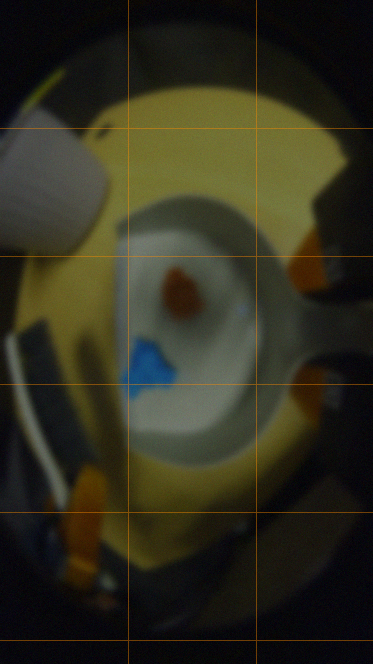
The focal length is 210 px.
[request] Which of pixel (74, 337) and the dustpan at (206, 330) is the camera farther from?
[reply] Pixel (74, 337).
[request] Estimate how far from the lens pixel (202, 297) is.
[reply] 16.4 cm.
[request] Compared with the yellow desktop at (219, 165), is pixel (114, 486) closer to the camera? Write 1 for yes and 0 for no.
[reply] 0
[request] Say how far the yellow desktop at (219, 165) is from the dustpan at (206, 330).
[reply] 20.8 cm.
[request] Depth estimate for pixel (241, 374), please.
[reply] 15.8 cm.
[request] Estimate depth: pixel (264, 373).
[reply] 13.9 cm.
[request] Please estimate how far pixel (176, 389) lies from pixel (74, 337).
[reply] 20.7 cm.
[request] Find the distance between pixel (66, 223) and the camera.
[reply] 19.4 cm.
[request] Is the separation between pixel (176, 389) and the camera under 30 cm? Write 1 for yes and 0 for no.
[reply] 1
